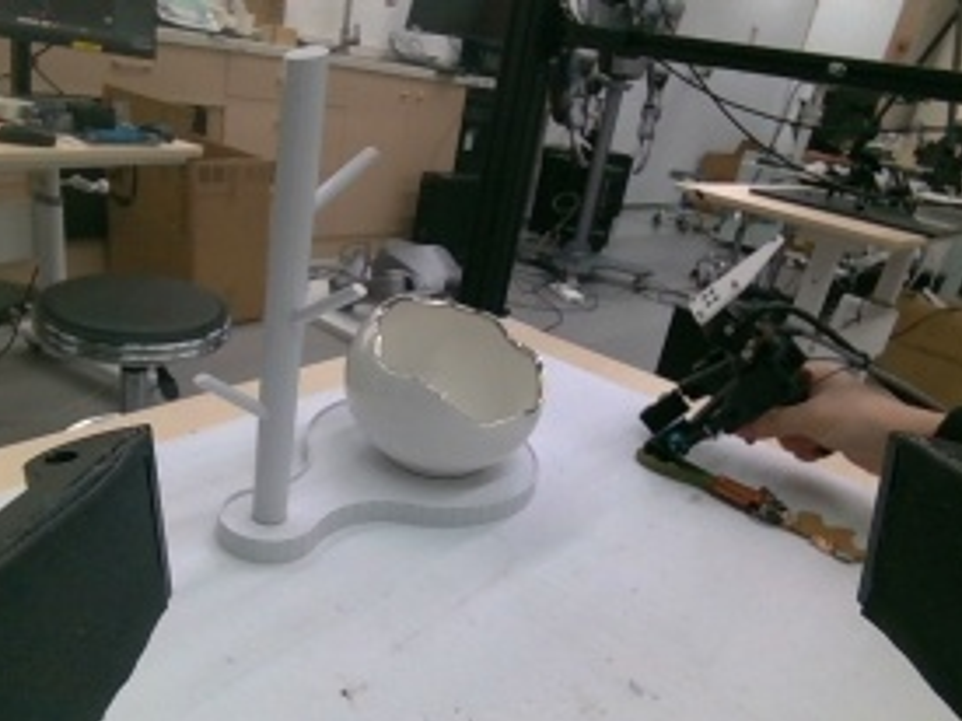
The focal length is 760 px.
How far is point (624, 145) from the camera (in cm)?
442.3
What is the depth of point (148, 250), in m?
2.410
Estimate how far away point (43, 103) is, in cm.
162.9
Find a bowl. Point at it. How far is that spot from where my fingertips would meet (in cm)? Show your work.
Where the fingertips would meet: pixel (502, 470), depth ≈ 11.4 cm
Bowl: pixel (425, 414), depth ≈ 47.1 cm
Forward = object depth - fingertip depth = 47.1 - 11.4 = 35.7 cm
Right of the fingertips ≈ -1.8 cm
Down from the fingertips ≈ -1.1 cm
Straight-line distance = sqrt(forward^2 + right^2 + down^2) = sqrt(35.7^2 + (-1.8)^2 + (-1.1)^2) = 35.8 cm
